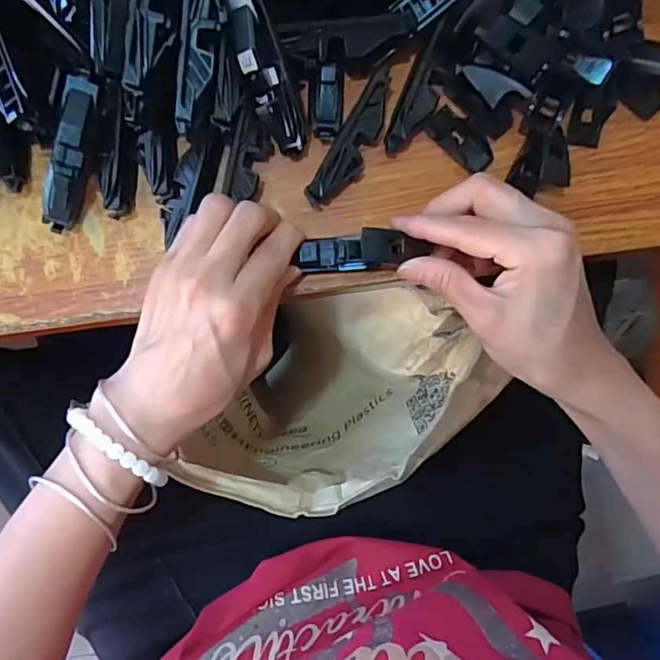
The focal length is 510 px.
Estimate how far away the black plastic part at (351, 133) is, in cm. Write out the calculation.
Edges: (389, 68), (311, 205)
Real size ≈ 8.7 cm
Apparent size = √((389 - 311)² + (205 - 68)²) = 158 px
Depth = focal length × real size / apparent size = 510 × 8.7 / 158 = 28.1 cm
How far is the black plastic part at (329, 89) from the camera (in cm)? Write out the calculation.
Edges: (328, 37), (326, 141)
Real size ≈ 5.8 cm
Apparent size = √((328 - 326)² + (141 - 37)²) = 104 px
Depth = focal length × real size / apparent size = 510 × 5.8 / 104 = 28.4 cm
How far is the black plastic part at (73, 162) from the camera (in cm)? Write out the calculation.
Edges: (83, 74), (57, 232)
Real size ≈ 8.5 cm
Apparent size = √((83 - 57)² + (232 - 74)²) = 160 px
Depth = focal length × real size / apparent size = 510 × 8.5 / 160 = 27.1 cm
